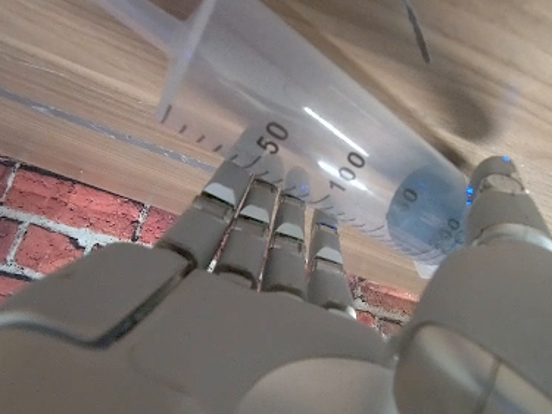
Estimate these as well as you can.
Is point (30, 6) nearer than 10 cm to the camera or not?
no

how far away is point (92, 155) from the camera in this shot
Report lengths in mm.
~371 mm

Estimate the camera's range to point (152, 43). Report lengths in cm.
~15.9 cm

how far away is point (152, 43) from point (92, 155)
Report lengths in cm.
~25.3 cm

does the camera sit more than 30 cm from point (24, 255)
yes

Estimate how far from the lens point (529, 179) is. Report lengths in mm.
~153 mm

